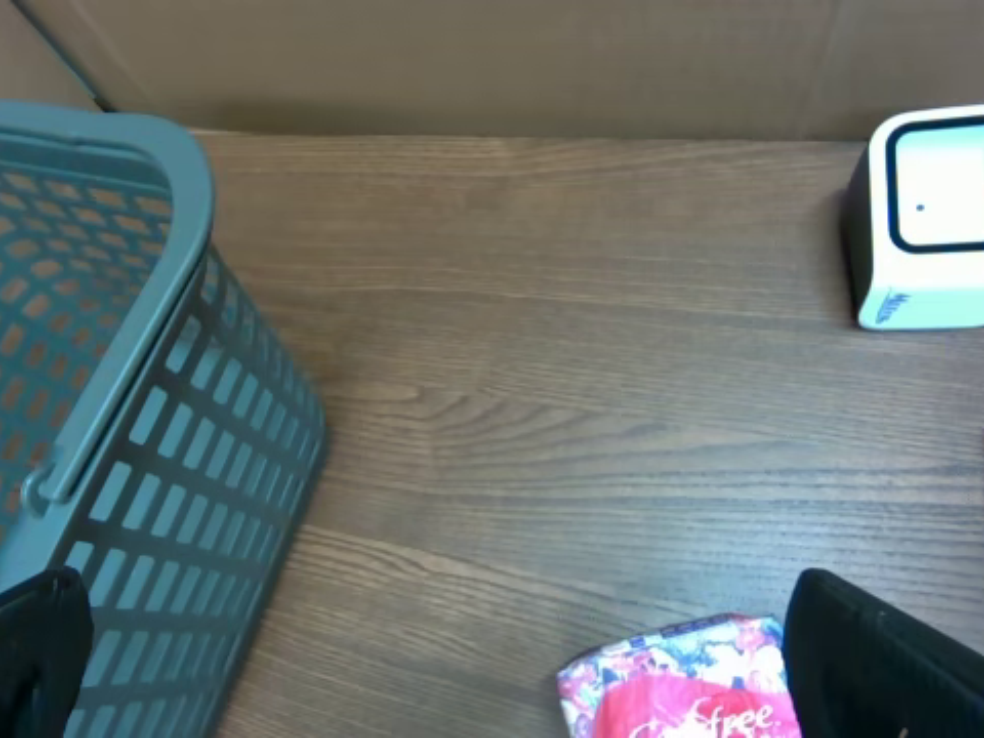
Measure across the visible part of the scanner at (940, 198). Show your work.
True span ≈ 14.2 cm
Opposite edges: (934, 110), (950, 329)
Apparent span = sqrt((950 - 934)^2 + (329 - 110)^2) = 220 px
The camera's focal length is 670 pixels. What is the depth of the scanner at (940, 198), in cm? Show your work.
Distance from the camera = focal length * true span / apparent span = 670 * 14.2 / 220 = 43.2 cm
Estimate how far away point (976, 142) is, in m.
0.408
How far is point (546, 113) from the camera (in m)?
0.597
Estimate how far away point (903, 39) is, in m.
0.448
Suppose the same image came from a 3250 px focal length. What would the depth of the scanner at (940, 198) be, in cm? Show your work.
Distance from the camera = focal length * true span / apparent span = 3250 * 14.2 / 220 = 209.8 cm
